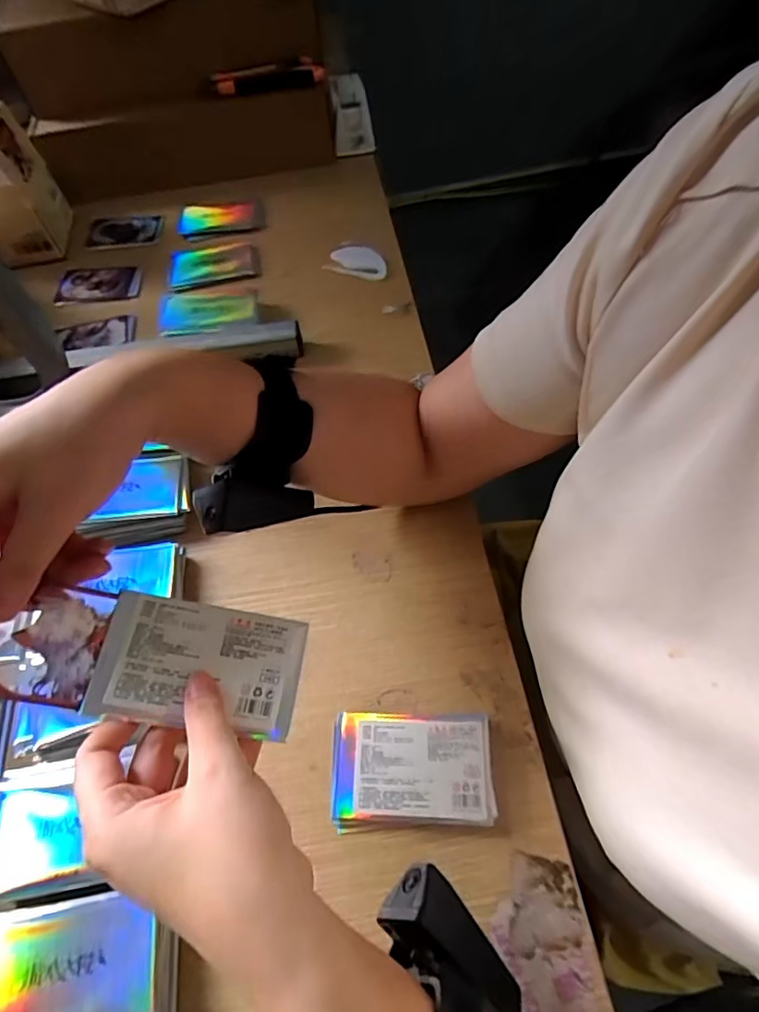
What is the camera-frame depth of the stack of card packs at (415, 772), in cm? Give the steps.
Edges: (332, 772), (492, 772)
Physical size across the line of sight ~ 10.0 cm
Size in the image = 492 - 332 = 160 px
Focal length ~ 530 px
Distance from the camera = focal length * physical size / size in the image = 530 * 10.0 / 160 = 33.1 cm
